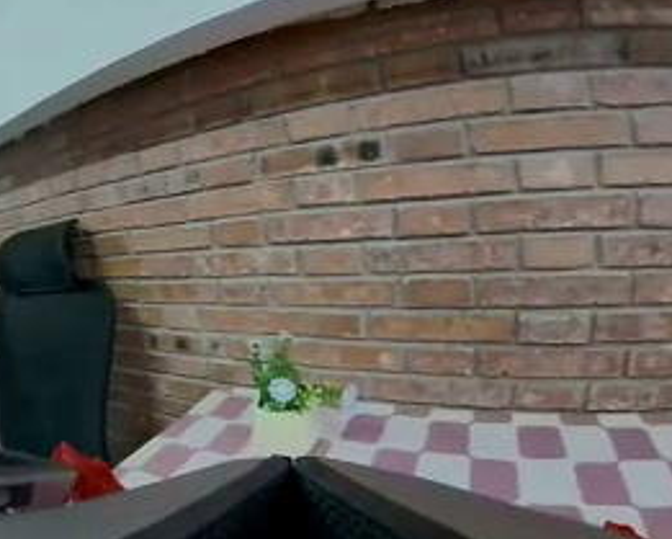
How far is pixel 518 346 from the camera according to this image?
1.963 ft

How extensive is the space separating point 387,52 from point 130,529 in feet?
2.151

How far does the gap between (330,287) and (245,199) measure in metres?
0.228

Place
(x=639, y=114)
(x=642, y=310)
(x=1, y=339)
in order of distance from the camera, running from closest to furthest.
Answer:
1. (x=639, y=114)
2. (x=642, y=310)
3. (x=1, y=339)

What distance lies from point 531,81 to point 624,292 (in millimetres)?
344

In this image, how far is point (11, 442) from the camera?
2.663 ft

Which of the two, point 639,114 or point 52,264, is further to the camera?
point 52,264

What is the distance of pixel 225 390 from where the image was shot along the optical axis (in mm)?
780

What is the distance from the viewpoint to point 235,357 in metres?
0.783

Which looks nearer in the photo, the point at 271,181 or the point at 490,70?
the point at 490,70

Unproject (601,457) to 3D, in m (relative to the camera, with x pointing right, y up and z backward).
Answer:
(0.376, -0.260, -0.465)

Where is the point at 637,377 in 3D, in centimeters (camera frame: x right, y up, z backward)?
(48.9, -17.2, -54.1)

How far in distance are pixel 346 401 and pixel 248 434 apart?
0.732 ft

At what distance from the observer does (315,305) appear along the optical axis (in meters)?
0.700

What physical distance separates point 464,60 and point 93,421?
1008 mm

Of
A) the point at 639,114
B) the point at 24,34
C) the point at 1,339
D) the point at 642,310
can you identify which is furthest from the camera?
the point at 1,339

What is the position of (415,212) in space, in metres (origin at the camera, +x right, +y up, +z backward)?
(0.127, 0.089, -0.611)

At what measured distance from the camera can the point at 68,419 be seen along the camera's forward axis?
30.05 inches

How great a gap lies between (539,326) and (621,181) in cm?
24.9

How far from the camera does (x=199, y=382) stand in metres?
0.832

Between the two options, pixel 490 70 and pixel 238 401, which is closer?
pixel 490 70

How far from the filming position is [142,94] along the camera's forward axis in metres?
0.733

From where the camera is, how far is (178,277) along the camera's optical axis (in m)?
0.793
